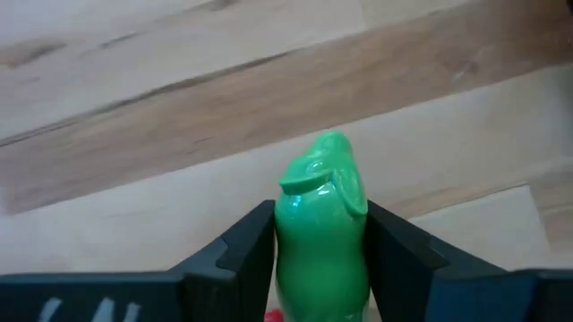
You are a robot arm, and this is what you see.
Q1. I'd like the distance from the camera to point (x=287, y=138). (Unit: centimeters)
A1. 14.9 centimeters.

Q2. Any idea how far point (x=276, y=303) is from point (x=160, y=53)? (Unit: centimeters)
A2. 14.1 centimeters.

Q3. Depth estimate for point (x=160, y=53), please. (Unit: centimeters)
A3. 15.2 centimeters.

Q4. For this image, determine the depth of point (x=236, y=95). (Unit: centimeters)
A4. 15.1 centimeters.

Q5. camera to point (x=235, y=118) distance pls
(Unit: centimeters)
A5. 14.9 centimeters.

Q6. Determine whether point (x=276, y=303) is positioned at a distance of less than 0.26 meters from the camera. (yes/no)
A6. Yes.

